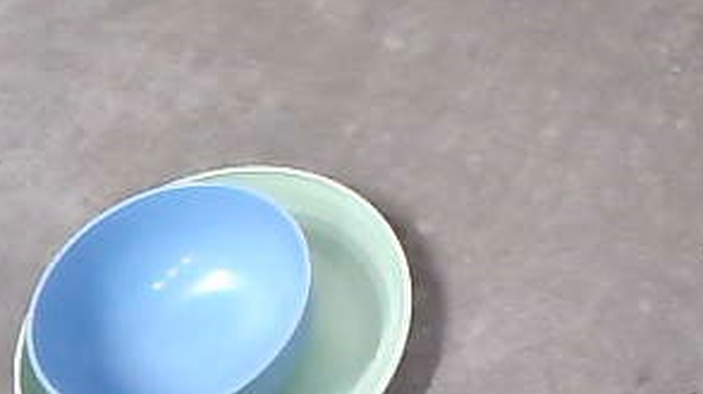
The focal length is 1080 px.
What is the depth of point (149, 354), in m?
0.534
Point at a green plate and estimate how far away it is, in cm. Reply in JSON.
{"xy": [357, 309], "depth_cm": 52.5}
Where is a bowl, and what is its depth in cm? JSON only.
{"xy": [166, 314], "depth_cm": 54.4}
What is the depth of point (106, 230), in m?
0.529
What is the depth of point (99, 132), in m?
0.646
